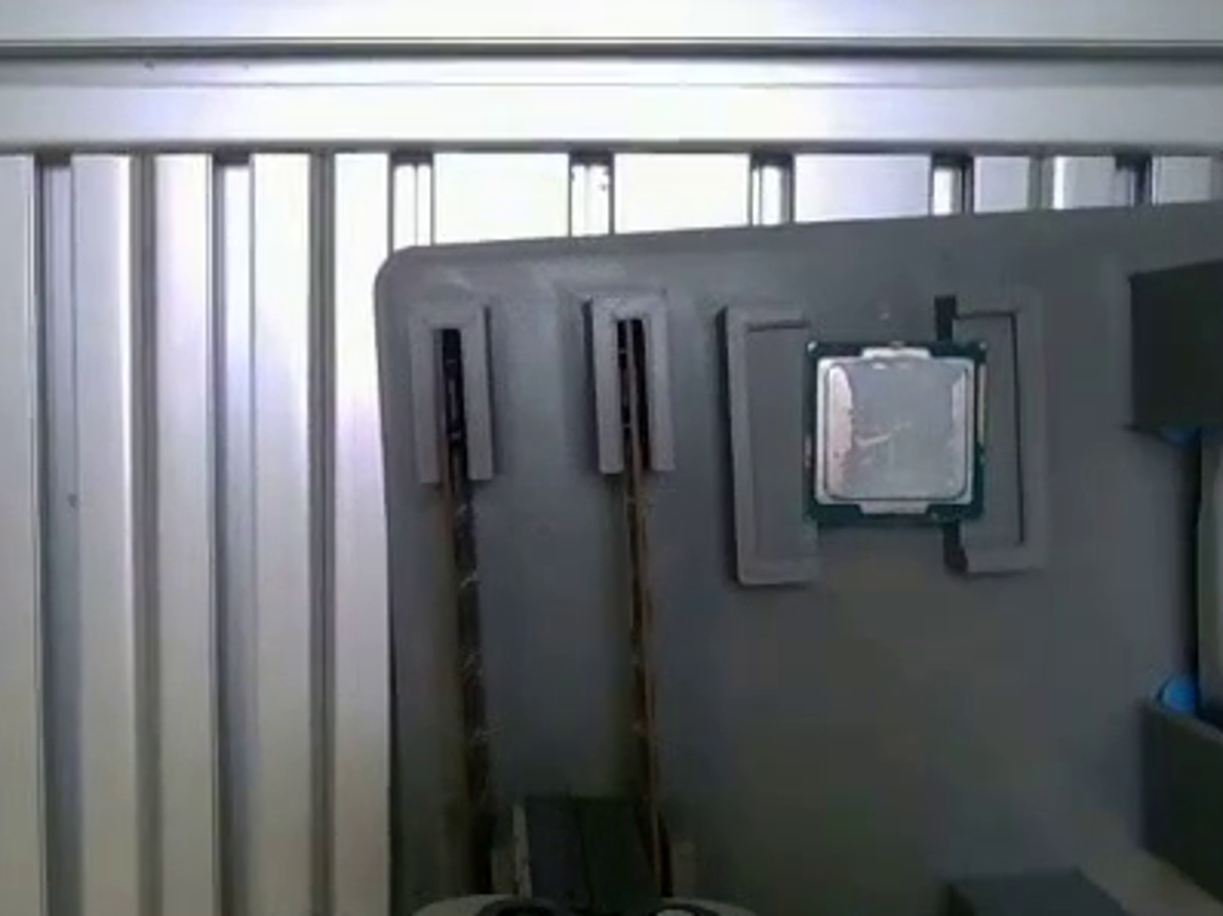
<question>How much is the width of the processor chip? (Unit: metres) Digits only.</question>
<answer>0.035</answer>
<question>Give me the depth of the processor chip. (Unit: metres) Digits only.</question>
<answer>0.247</answer>
